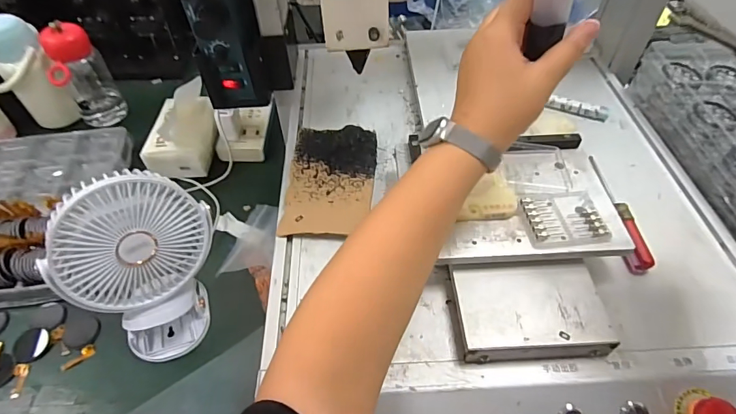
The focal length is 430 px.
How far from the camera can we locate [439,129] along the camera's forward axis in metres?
0.32

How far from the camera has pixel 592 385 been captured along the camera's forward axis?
0.34m

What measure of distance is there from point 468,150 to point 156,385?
0.47m

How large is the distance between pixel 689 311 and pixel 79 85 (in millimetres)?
922

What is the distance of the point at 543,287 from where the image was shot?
368 millimetres

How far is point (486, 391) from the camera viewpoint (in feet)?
1.11

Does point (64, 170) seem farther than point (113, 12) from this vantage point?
No

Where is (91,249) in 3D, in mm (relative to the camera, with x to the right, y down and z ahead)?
(-284, 43, 436)

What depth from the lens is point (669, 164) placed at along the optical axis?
49.2cm

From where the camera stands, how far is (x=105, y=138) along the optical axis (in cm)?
72.5

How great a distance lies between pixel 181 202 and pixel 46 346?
261mm

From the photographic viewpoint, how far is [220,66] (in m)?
0.55

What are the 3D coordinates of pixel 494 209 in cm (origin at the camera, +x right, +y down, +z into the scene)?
(11.6, 0.2, 38.9)

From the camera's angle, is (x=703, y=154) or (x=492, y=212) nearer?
(x=492, y=212)

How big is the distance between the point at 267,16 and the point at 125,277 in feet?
1.15

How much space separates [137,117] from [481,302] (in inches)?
31.88

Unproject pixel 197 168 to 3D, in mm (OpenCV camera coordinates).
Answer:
(-272, -62, 678)

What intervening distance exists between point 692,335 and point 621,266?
76 mm

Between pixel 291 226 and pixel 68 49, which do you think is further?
pixel 68 49

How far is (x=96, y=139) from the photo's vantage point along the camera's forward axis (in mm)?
724

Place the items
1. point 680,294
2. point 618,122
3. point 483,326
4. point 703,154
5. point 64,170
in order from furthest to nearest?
point 64,170 > point 618,122 > point 703,154 > point 680,294 > point 483,326

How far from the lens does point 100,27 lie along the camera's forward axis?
841 millimetres

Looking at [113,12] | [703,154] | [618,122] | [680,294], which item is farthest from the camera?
[113,12]
